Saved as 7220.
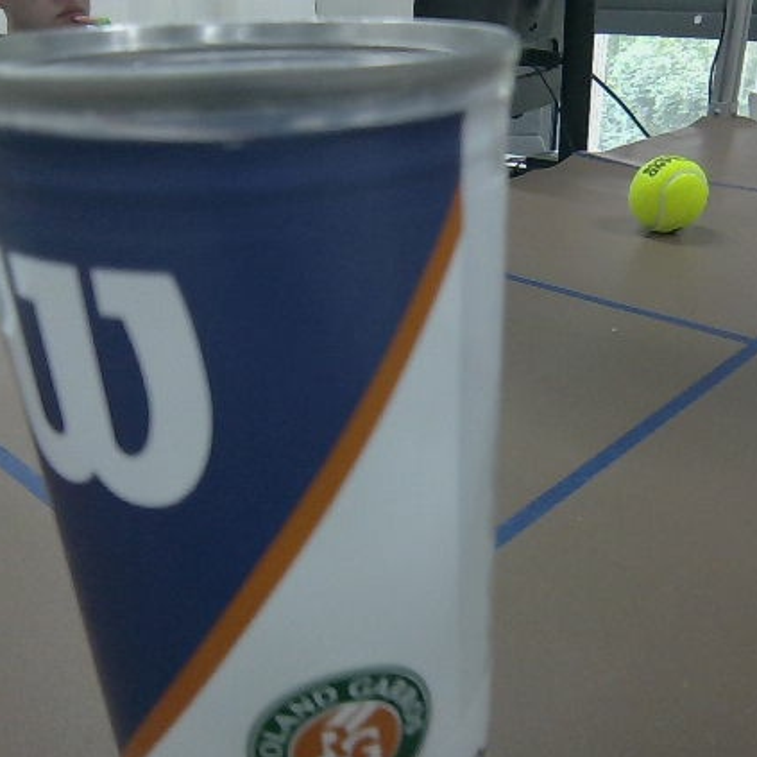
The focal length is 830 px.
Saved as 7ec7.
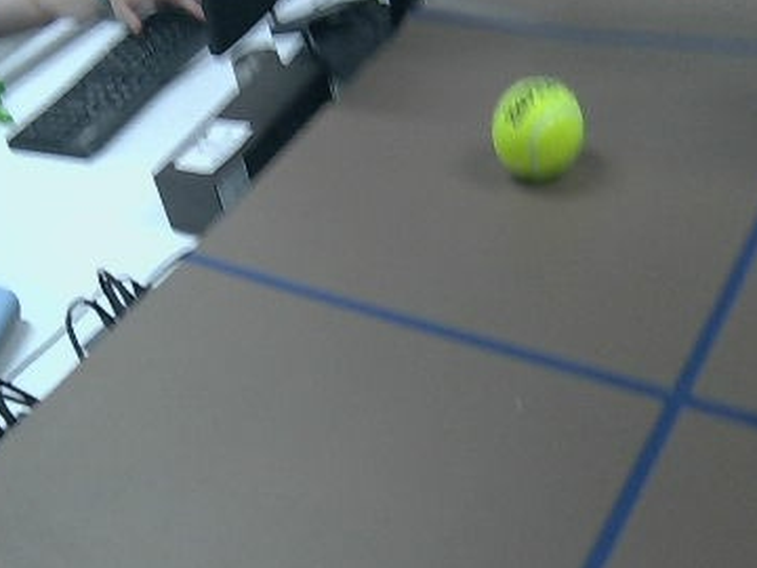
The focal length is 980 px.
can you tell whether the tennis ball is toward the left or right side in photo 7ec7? Right.
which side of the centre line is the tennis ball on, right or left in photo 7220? Right.
